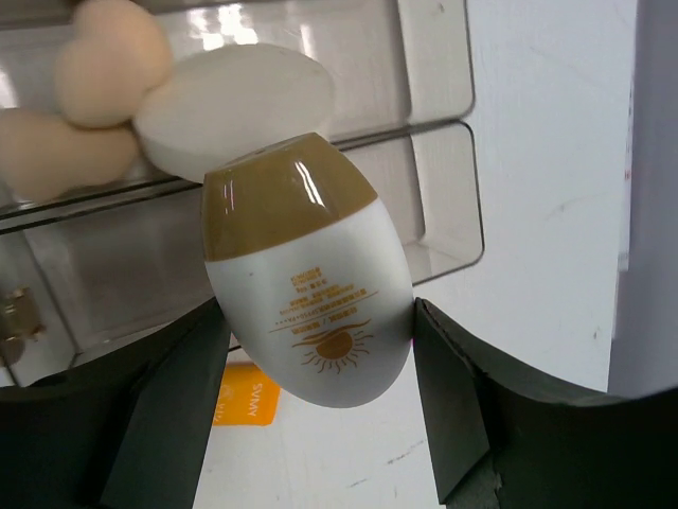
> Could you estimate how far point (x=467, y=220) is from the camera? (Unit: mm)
I'd say 292 millimeters.
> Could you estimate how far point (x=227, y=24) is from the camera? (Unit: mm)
I'd say 211 millimeters.
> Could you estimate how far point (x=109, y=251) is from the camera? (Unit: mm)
I'd say 218 millimeters.
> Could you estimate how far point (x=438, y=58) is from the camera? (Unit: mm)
I'd say 255 millimeters.
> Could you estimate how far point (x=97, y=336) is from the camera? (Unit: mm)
I'd say 226 millimeters.
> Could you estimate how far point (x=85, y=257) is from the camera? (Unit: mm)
I'd say 215 millimeters.
